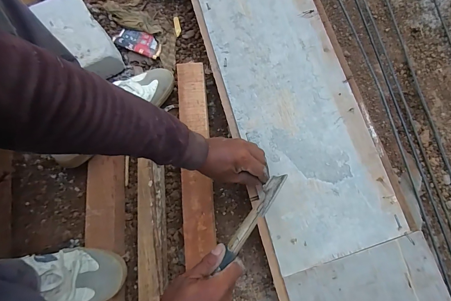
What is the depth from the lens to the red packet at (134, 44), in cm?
66.5
